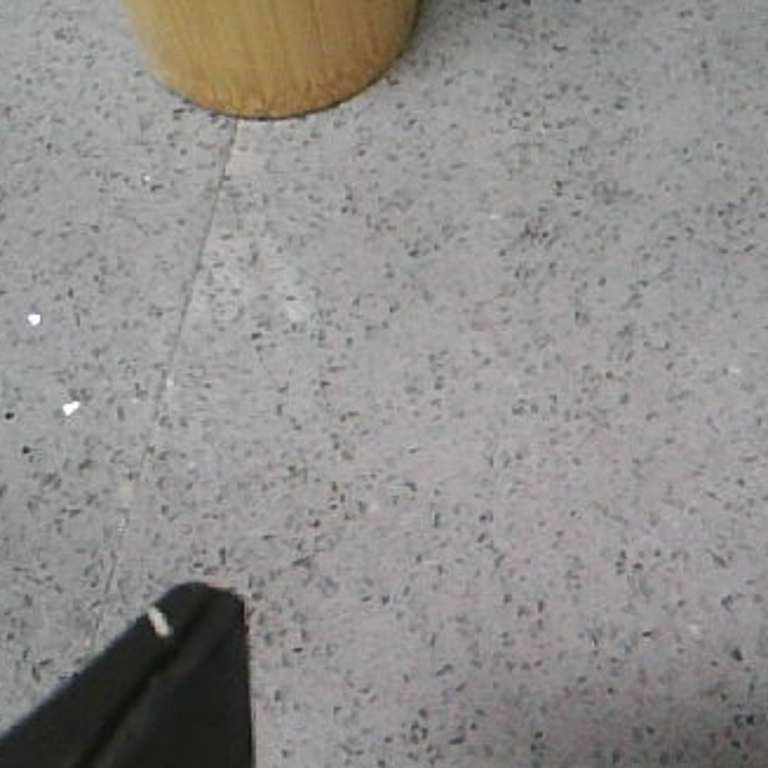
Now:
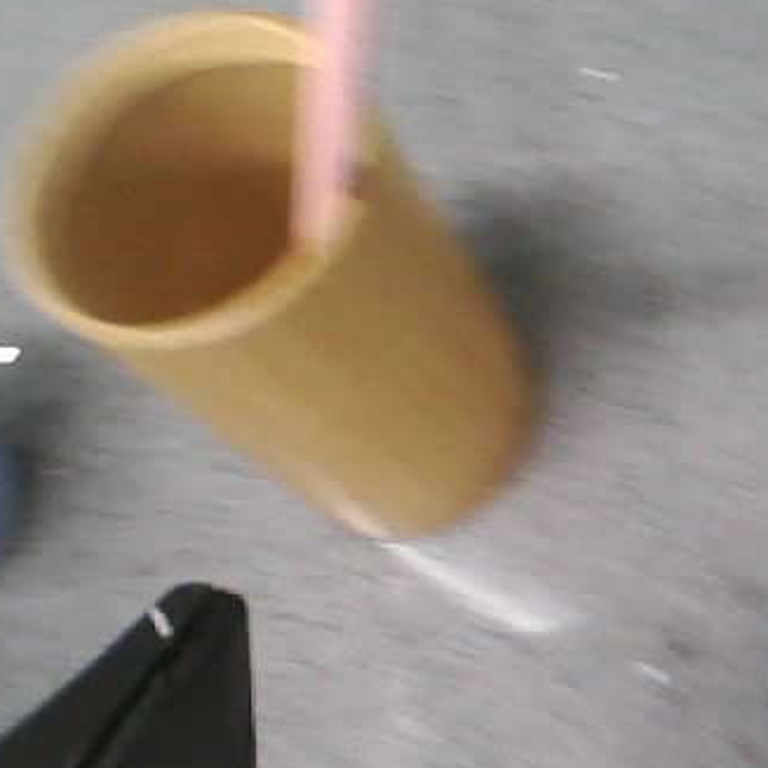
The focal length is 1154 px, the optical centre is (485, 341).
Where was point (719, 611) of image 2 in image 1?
[586, 214]
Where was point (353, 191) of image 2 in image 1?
out of view
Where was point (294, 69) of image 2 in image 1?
out of view
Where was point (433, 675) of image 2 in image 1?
[275, 243]
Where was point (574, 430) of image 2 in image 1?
[457, 45]
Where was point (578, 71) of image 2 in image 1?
out of view
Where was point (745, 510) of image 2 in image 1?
[623, 132]
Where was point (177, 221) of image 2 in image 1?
out of view
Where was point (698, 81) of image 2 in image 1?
out of view
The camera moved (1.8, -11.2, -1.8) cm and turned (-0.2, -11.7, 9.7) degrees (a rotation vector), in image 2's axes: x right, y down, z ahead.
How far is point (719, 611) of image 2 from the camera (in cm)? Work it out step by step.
Same point in image 1: (586, 214)
Lens distortion: small
Without the rotation = (586, 214) rotated by (0.2, 11.7, -9.7) degrees = (806, 169)
Disparity in y = 169 - 611 = -442 px
Pixels from centre = 169 - 341 = -172 px
Depth = (focal length * move down - pixels from centre * move ahead) / disparity = (1154 * (-11.2) - (-172) * (-1.8)) / (-442) = (-12924.8 - 309.6) / (-442) = -13234.4 / (-442) = 29.9 cm
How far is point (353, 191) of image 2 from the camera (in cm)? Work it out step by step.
Same point in image 1: out of view, so can't triangulate
Estimated depth ≈ 22.7 cm
